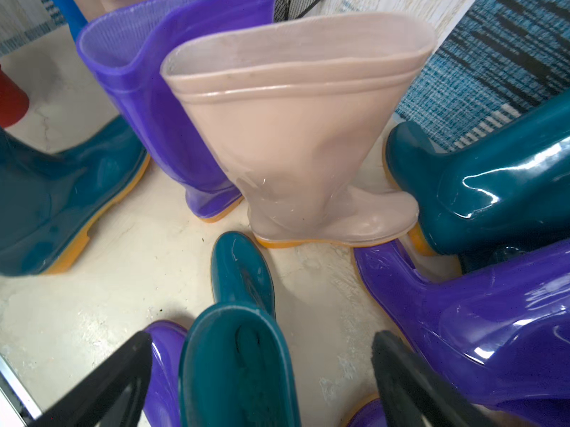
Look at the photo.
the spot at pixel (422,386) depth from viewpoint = 73 millimetres
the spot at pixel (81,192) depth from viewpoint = 294 millimetres
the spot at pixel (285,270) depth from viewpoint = 385 millimetres
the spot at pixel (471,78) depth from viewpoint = 450 millimetres
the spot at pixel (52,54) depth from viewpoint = 430 millimetres
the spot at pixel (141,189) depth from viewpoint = 379 millimetres
